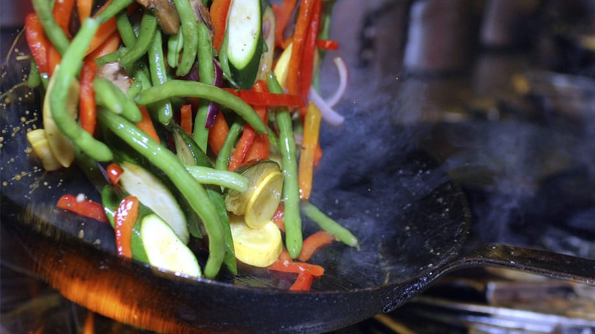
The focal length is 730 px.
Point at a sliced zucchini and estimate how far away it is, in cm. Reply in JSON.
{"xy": [53, 130], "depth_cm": 33.1}
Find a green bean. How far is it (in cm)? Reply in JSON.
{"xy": [288, 175], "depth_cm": 40.6}
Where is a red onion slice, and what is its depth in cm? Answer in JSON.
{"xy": [341, 81], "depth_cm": 48.8}
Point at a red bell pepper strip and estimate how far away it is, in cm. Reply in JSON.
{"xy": [268, 98], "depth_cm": 38.9}
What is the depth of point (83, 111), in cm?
31.2
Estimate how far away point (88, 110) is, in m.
0.312
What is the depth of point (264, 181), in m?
0.366
